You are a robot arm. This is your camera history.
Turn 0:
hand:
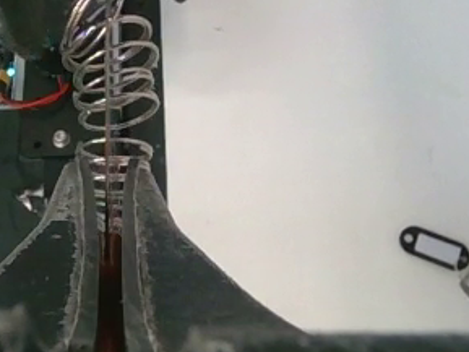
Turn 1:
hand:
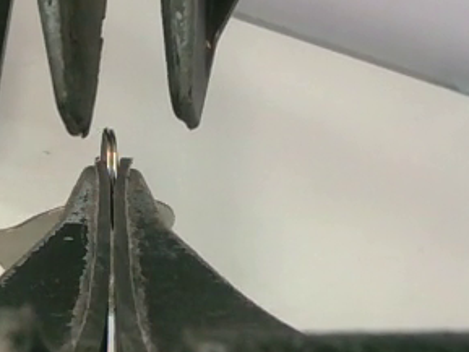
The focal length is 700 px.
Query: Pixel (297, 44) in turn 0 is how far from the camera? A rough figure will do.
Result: Approximately 60 cm.
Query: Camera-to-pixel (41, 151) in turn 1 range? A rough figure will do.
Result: Approximately 58 cm.
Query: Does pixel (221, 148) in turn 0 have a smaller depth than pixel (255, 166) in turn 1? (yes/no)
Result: Yes.
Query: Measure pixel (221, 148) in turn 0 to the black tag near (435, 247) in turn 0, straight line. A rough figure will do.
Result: Approximately 17 cm.
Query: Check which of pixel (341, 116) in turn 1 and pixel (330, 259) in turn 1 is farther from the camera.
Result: Pixel (341, 116) in turn 1.
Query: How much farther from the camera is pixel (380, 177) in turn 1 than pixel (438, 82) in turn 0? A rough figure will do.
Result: 20 cm.
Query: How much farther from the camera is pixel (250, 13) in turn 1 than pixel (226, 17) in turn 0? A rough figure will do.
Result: 27 cm.
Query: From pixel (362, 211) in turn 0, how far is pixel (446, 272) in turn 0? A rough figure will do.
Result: Approximately 7 cm.
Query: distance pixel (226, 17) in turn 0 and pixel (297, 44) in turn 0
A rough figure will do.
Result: Approximately 7 cm.
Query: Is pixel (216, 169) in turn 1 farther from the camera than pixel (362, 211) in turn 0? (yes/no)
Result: Yes.
